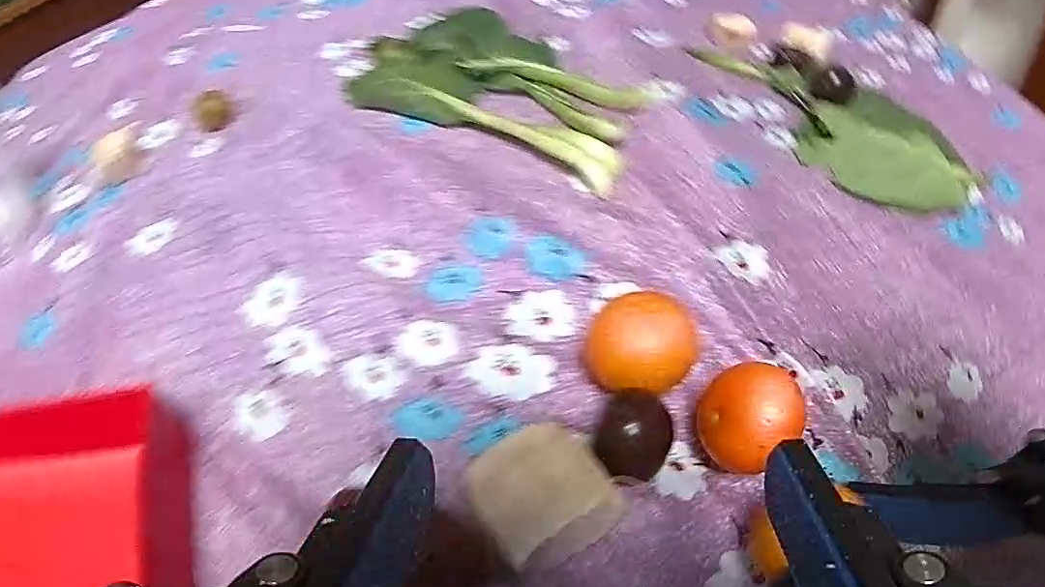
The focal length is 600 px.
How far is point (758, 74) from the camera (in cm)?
34.8
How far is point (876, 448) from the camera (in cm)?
18.5
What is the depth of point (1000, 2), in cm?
104.7
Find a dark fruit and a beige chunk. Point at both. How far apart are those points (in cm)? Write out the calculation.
Dark fruit: at (635, 431), depth ≈ 16.4 cm
Beige chunk: at (538, 495), depth ≈ 14.0 cm
Gap in the image plane ≈ 2.7 cm
Depth gap = 16.4 − 14.0 = 2.4 cm
Total distance = √(gap in the image plane² + depth gap²) = √(2.7² + 2.4²) = 3.6 cm
